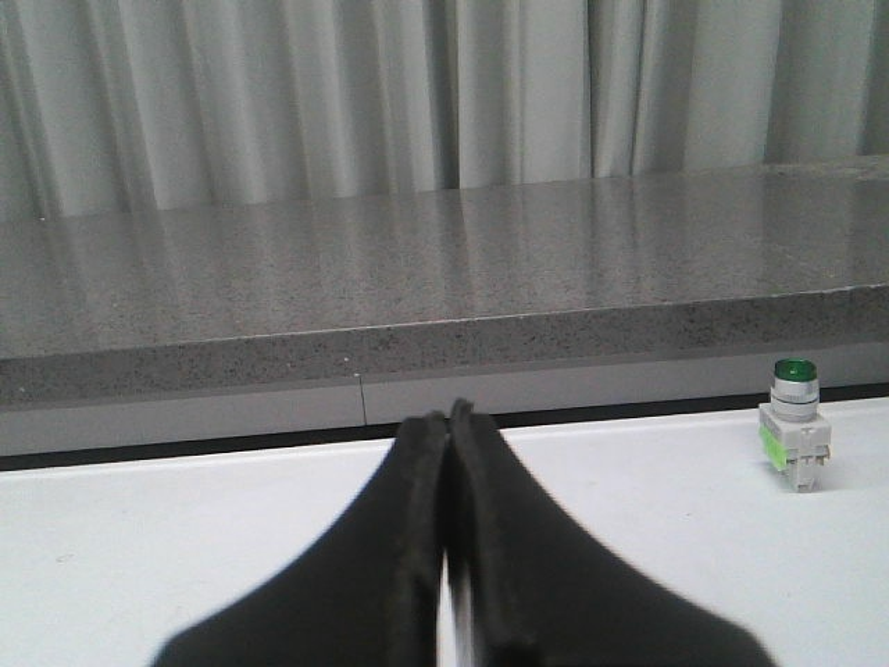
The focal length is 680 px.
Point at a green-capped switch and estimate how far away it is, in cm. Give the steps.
Location: (795, 442)
Opposite edges: (783, 359), (805, 489)
Apparent span = √((805 - 783)² + (489 - 359)²) = 132 px
Real span ≈ 8.4 cm
Distance = focal length · real span / apparent span = 680 · 8.4 / 132 = 43.3 cm
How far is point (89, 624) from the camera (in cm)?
37.7
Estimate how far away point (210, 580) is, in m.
0.405
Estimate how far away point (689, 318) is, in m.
0.514
